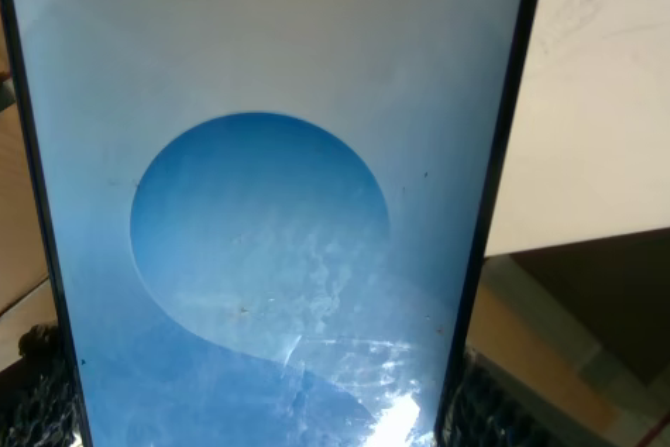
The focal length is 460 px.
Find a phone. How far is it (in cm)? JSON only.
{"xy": [268, 93], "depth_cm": 6.4}
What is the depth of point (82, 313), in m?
0.07
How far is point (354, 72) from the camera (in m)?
0.06
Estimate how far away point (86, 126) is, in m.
0.06
